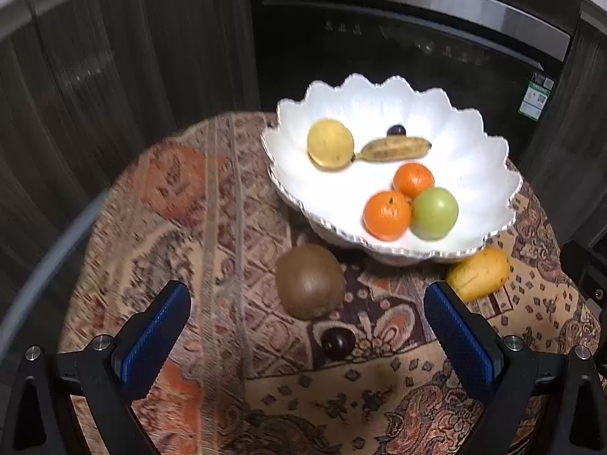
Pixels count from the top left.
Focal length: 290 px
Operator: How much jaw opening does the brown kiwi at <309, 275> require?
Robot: Approx. 5.3 cm.
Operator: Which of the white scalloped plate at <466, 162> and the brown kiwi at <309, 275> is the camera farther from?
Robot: The white scalloped plate.
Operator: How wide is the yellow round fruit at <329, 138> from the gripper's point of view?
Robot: Approx. 5.3 cm.
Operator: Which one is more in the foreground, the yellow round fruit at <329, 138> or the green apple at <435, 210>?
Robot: The green apple.
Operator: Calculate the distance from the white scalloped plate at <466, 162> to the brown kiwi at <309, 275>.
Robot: Approx. 26.0 cm.
